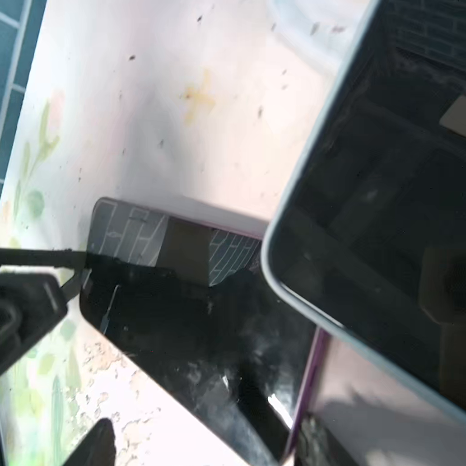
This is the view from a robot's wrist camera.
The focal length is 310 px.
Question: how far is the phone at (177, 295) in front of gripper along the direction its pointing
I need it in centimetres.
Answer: 5.3 cm

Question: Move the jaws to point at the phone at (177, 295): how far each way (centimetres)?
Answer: 0.9 cm to the left; 1.2 cm up

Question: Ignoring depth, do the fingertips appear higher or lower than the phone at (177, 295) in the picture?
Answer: lower

